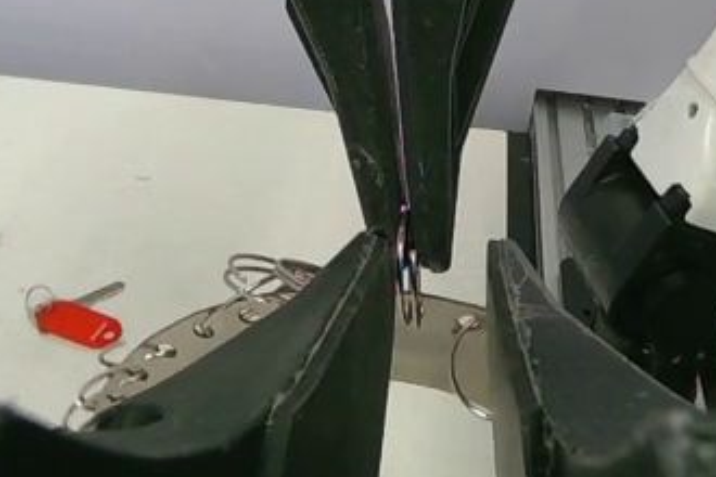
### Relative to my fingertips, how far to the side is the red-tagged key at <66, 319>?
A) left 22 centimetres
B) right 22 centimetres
A) left 22 centimetres

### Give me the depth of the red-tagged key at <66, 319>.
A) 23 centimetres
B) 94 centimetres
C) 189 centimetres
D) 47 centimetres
D) 47 centimetres

